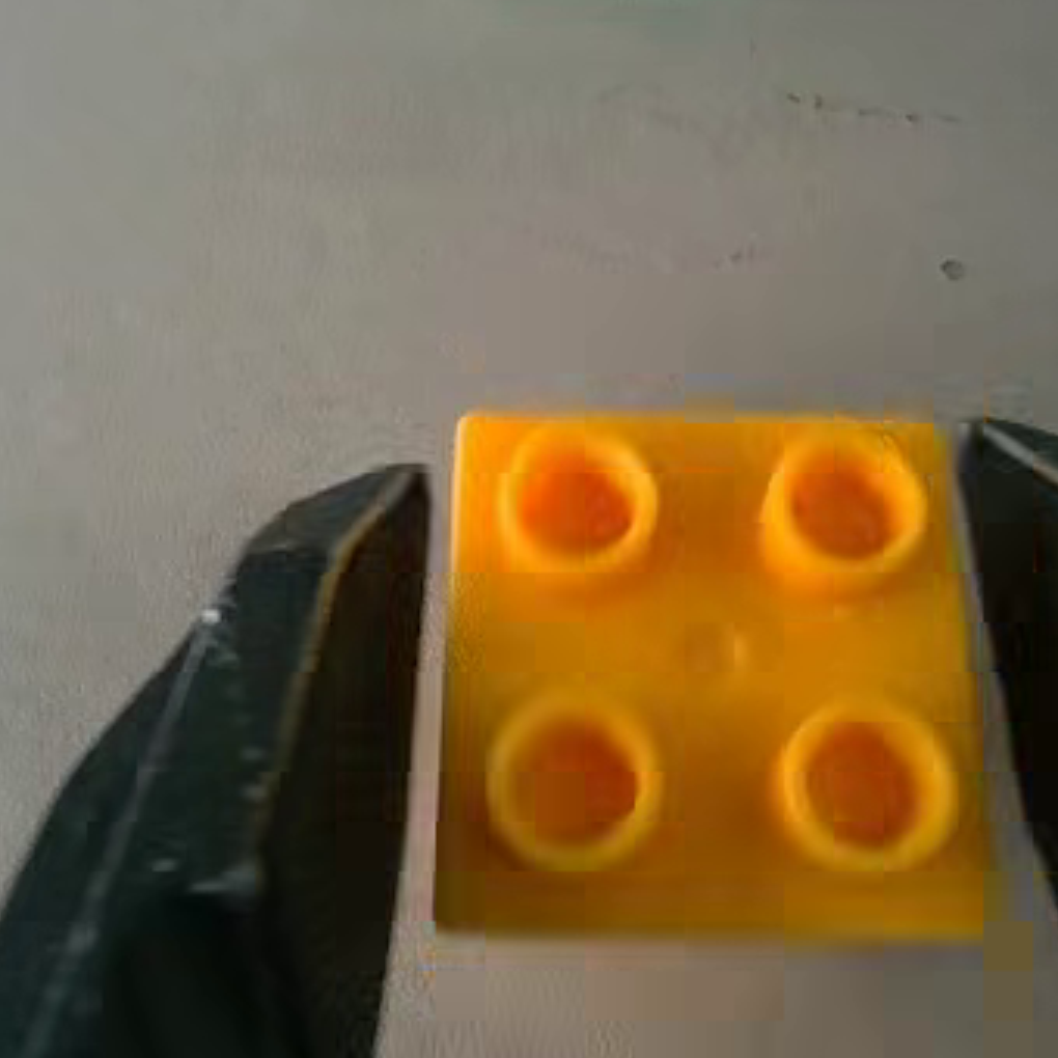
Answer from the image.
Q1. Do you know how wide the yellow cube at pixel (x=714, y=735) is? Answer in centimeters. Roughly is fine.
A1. 3 cm.

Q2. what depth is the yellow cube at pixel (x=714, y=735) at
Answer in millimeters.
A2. 80 mm.

